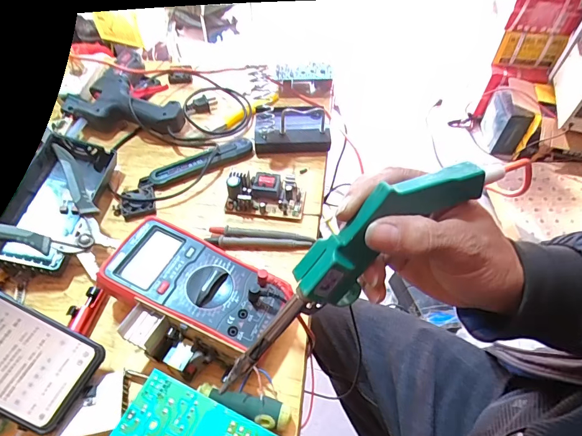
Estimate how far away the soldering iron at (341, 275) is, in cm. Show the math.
Opposite edges: (220, 389), (484, 170)
Real span parallel to the image plane: about 22.2 cm
Span in the image = sqrt((484 - 220)^2 + (389 - 170)^2) = 343 px
Focal length: about 380 px
Distance = focal length * real span / span in the image = 380 * 22.2 / 343 = 24.6 cm
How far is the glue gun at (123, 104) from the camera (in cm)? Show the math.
Opposite edges: (62, 106), (184, 123)
Real span parallel to the image plane: about 18.9 cm
Span in the image = sqrt((184 - 62)^2 + (123 - 106)^2) = 123 px
Distance = focal length * real span / span in the image = 380 * 18.9 / 123 = 58.4 cm
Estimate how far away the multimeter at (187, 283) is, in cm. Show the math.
Opposite edges: (118, 248), (271, 318)
Real span parallel to the image plane: about 17.0 cm
Span in the image = sqrt((271 - 118)^2 + (318 - 248)^2) = 168 px
Distance = focal length * real span / span in the image = 380 * 17.0 / 168 = 38.5 cm
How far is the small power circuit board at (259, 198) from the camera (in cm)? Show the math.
Opposite edges: (227, 191), (304, 197)
Real span parallel to the image plane: about 10.0 cm
Span in the image = sqrt((304 - 227)^2 + (197 - 191)^2) = 77 px
Distance = focal length * real span / span in the image = 380 * 10.0 / 77 = 49.4 cm
